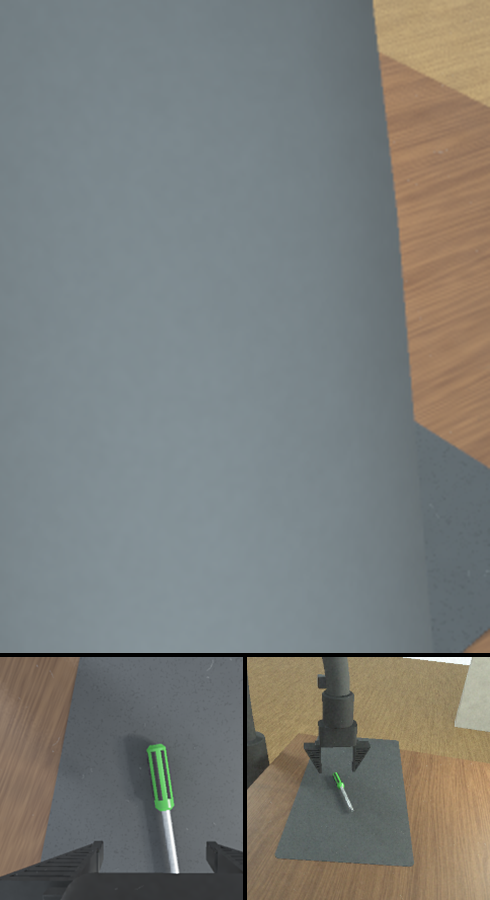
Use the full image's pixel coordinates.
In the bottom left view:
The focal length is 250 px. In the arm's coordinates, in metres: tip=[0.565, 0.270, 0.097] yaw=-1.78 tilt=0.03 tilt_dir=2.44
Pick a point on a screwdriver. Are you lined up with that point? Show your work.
Screwdriver: at (163, 796)
Spot straight below the gripper: (151, 820)
Error right in the picture ≈ 0.009 m
Error up in the picture ≈ 0.025 m
Picture right, in the arm's axes = (cos(yaw), sin(yaw)) = (cos(-1.78), sin(-1.78)) = (-0.208, -0.978)
Picture up, in the arm's axes = (-sin(yaw), cos(yaw)) = (0.978, -0.208)
Move = error right × picture right + error up × picture up = 0.009 × (-0.208, -0.978) + 0.025 × (0.978, -0.208) = (0.023, -0.014) m
New position = tip + move = (0.565, 0.270) + (0.023, -0.014) = (0.588, 0.256) m
Length of the move = √(0.023² + (-0.014)²) = 0.027 m
Lined up (within 0.02 m)? 0.027 ≥ 0.02, so no
